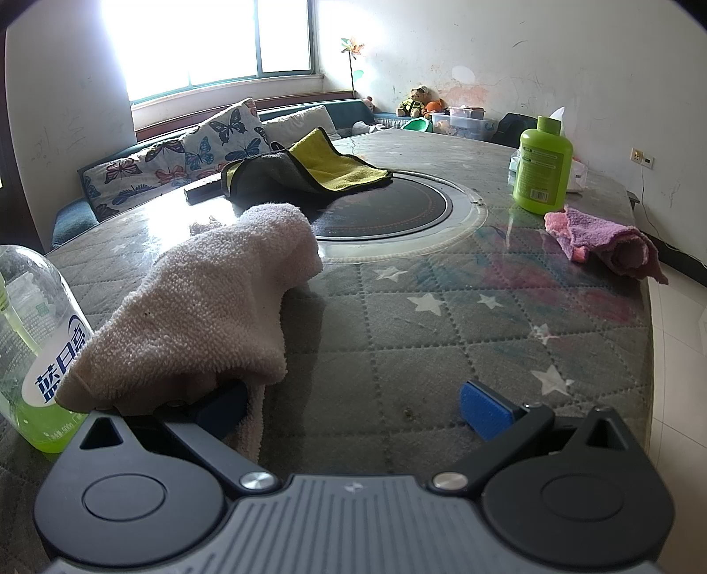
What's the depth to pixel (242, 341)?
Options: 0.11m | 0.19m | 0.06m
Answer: 0.11m
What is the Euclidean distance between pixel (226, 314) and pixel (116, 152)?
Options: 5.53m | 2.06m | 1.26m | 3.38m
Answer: 2.06m
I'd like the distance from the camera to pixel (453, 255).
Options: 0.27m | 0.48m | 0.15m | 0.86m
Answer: 0.27m
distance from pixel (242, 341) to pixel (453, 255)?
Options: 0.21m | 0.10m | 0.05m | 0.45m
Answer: 0.21m
